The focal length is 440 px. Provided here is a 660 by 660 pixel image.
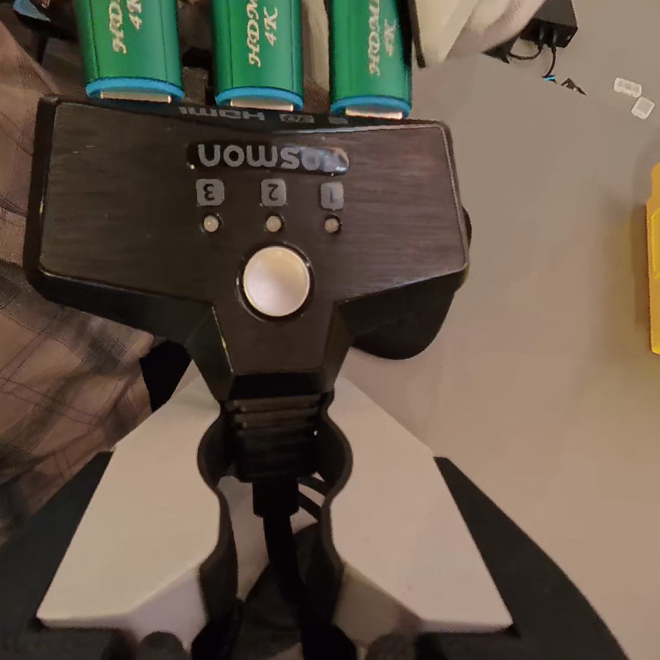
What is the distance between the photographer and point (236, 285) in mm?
94

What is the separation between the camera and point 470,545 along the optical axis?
2.85 inches

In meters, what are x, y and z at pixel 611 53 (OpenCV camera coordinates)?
(0.395, -0.380, 0.792)

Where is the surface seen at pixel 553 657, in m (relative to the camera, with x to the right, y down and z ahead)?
(0.029, 0.044, 0.056)

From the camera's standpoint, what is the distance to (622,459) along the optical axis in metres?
0.369

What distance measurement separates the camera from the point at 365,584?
0.063m

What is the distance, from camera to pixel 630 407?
1.305 feet

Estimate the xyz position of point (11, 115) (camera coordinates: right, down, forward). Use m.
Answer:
(-0.180, -0.115, 0.252)

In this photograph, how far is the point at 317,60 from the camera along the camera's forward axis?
0.125 m

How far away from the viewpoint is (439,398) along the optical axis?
0.359 metres

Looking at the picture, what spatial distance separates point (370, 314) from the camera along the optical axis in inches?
4.24

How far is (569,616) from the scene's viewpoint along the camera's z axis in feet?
0.204
